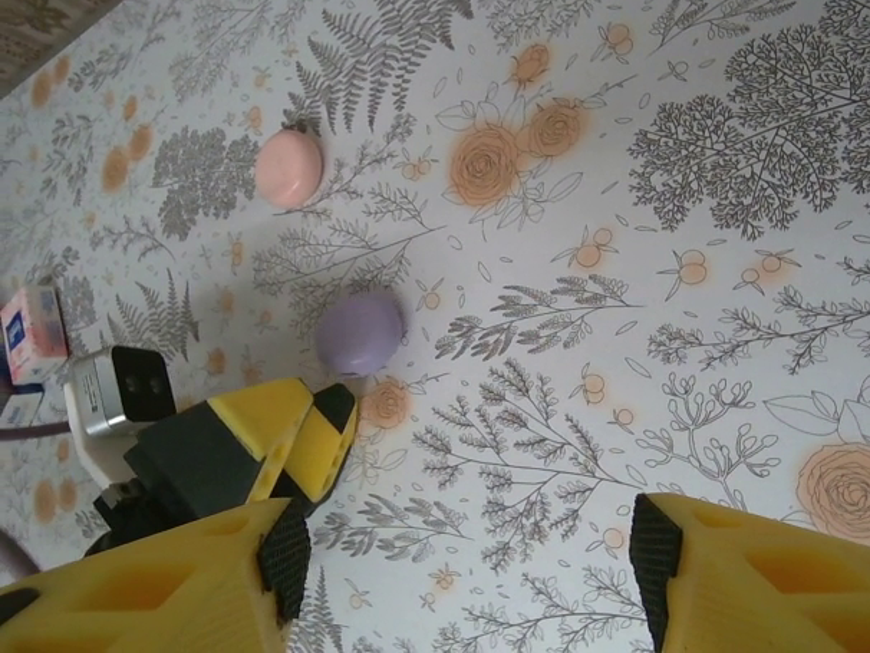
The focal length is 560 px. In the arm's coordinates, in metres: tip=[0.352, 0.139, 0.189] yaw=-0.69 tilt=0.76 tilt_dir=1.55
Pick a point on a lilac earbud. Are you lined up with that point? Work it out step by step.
Lilac earbud: pixel (359, 333)
Where the gripper would land, going straight down: (674, 433)
Offset right in the image ≈ -0.156 m
Offset up in the image ≈ 0.052 m
Image right, in the arm's axes = (cos(yaw), sin(yaw)) = (cos(-0.69), sin(-0.69)) = (0.771, -0.637)
Image up, in the arm's axes = (-sin(yaw), cos(yaw)) = (0.637, 0.771)
Move = offset right × image right + offset up × image up = -0.156 × (0.771, -0.637) + 0.052 × (0.637, 0.771) = (-0.087, 0.139) m
New position = tip + move = (0.352, 0.139) + (-0.087, 0.139) = (0.265, 0.278) m
Distance to move = √((-0.087)² + 0.139²) = 0.164 m
Lined up (within 0.02 m)? 0.164 ≥ 0.02, so no
